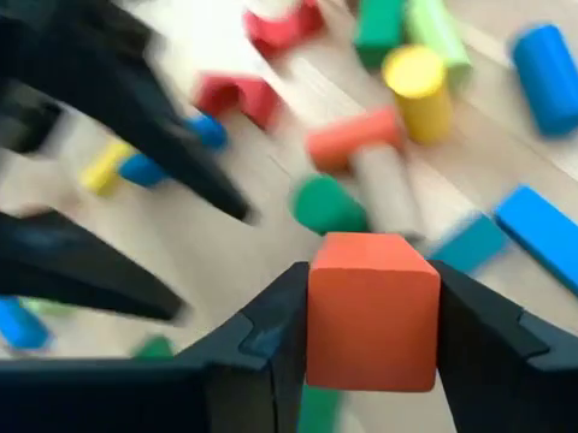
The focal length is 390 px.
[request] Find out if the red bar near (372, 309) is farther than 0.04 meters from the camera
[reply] yes
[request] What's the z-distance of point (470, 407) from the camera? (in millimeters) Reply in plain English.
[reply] The camera is separated from point (470, 407) by 74 millimeters.
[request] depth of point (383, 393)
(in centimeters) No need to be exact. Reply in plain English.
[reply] Measured from the camera, point (383, 393) is 23 centimeters away.
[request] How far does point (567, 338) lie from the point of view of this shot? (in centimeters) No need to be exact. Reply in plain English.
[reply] Measured from the camera, point (567, 338) is 6 centimeters away.
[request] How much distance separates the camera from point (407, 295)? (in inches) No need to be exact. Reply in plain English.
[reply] Point (407, 295) has a depth from the camera of 3 inches.
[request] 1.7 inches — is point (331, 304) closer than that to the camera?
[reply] no
